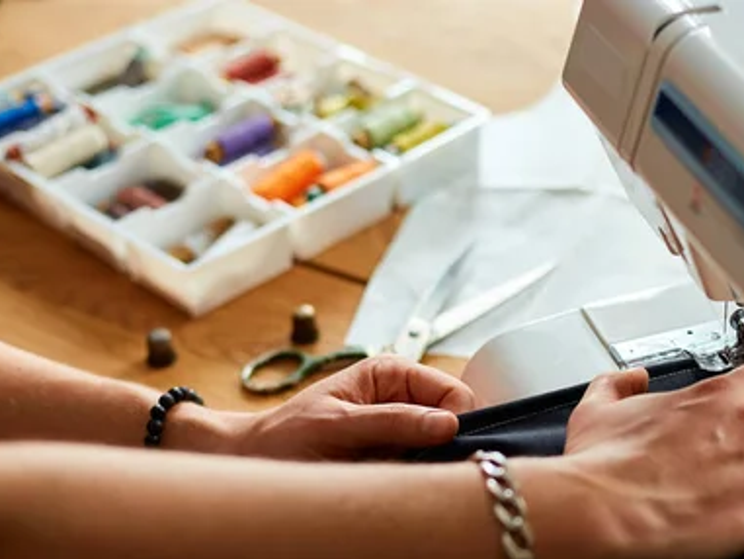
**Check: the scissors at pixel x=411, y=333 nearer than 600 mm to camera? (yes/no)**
no

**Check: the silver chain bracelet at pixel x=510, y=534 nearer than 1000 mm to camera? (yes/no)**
yes

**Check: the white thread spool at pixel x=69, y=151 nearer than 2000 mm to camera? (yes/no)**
yes

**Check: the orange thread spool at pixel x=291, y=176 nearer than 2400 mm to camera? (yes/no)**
yes

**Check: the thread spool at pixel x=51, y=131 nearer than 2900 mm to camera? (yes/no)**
yes

